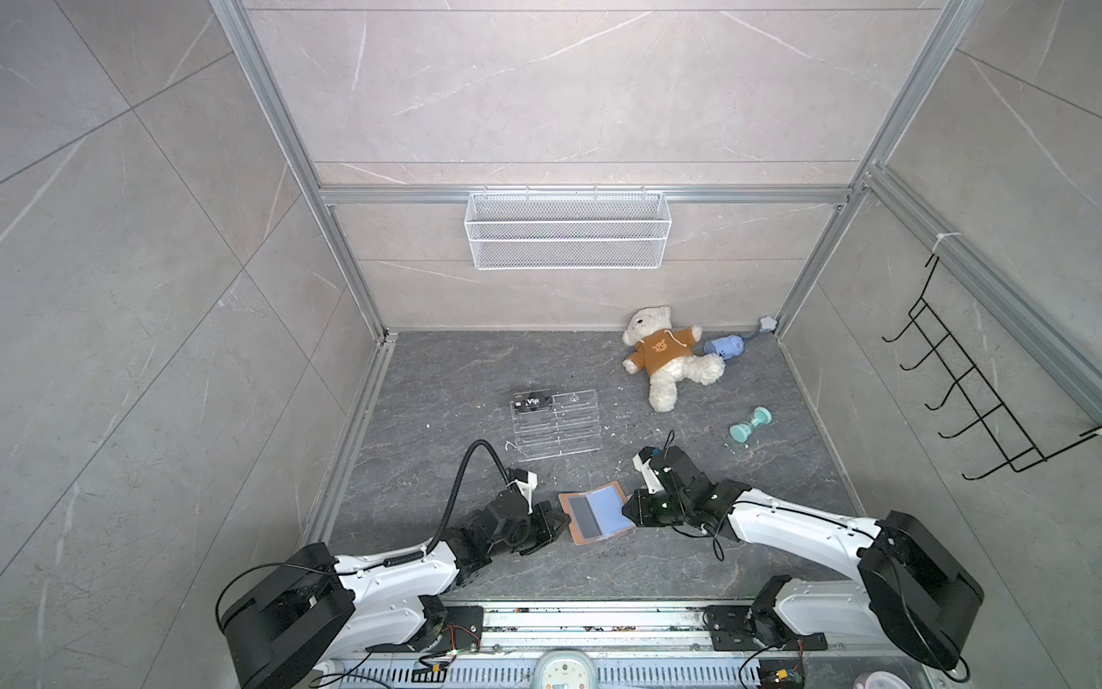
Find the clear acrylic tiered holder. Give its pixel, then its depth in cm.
(556, 423), 96.9 cm
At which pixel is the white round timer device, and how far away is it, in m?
(559, 668), 0.693 m
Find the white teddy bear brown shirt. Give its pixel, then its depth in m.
(666, 354), 1.064 m
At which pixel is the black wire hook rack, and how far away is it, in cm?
(1020, 455), 58.9 cm
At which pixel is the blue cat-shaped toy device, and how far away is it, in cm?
(729, 348), 113.1 cm
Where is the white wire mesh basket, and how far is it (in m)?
(527, 224), 0.923 m
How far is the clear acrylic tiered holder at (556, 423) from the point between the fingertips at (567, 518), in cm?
22.0
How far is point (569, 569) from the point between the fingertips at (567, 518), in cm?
9.9
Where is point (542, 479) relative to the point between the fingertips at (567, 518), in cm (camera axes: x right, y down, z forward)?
-5.6, -4.7, 10.9
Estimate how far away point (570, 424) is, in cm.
98.3
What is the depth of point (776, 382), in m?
1.12
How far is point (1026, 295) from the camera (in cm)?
61.2
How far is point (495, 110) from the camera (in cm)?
81.2
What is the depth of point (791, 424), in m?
1.03
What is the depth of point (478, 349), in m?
1.19
